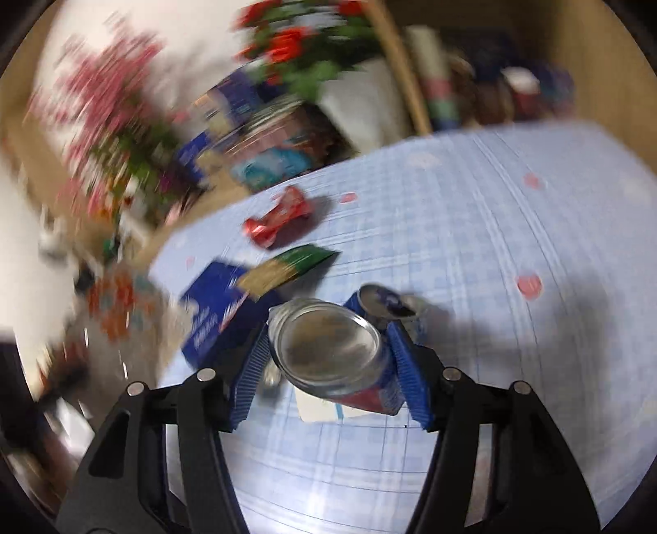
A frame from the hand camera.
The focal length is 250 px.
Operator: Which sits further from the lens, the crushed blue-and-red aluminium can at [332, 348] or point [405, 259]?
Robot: point [405, 259]
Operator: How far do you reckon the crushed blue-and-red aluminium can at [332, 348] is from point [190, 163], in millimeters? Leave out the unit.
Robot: 1028
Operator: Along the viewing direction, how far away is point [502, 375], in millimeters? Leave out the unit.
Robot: 132
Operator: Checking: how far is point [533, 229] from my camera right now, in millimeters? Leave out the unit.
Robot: 190
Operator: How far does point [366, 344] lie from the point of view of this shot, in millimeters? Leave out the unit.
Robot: 113
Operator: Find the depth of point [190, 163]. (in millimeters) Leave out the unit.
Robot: 852
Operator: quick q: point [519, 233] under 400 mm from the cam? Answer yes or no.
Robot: Yes
